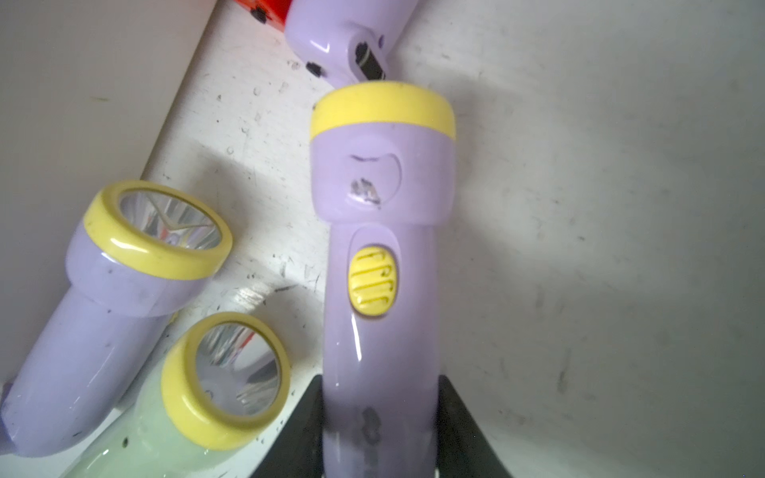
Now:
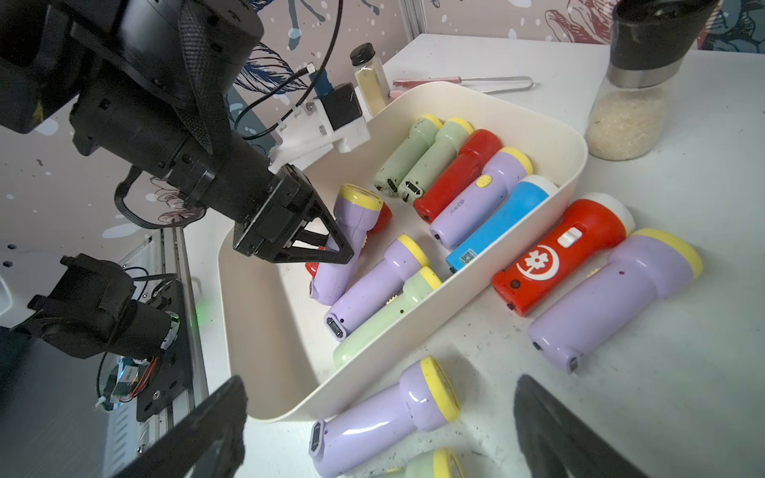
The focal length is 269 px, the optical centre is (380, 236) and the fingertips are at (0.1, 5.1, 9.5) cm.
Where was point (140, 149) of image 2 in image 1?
out of view
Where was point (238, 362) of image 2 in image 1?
out of view
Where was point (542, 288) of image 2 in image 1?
out of view
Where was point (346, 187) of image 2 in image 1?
out of view
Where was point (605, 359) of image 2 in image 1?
[431, 47]
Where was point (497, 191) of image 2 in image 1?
out of view
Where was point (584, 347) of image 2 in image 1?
[382, 22]
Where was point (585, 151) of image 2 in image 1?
out of view
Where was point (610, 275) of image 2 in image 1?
out of view
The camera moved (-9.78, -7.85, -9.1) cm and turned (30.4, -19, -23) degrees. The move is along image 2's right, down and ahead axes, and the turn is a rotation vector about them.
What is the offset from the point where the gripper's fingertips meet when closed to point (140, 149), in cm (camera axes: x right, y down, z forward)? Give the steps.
In image 1: out of view, so can't triangulate
Depth by eye: about 16.7 cm
Right of the camera: about -15.0 cm
Down from the camera: about -5.0 cm
From the fingertips = (right, down, depth) - fingertips = (-15.0, -5.0, 16.7) - (0.1, 5.1, 9.5) = (-15.1, -10.1, 7.2) cm
Between the fingers? no
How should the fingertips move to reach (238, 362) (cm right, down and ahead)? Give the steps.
In image 1: out of view, so can't triangulate
Depth by eye: about 23.8 cm
Right of the camera: about -12.6 cm
Down from the camera: about 10.5 cm
From the fingertips = (right, down, depth) - fingertips = (-12.6, 10.5, 23.8) - (0.1, 5.1, 9.5) = (-12.7, 5.4, 14.3) cm
Between the fingers? no
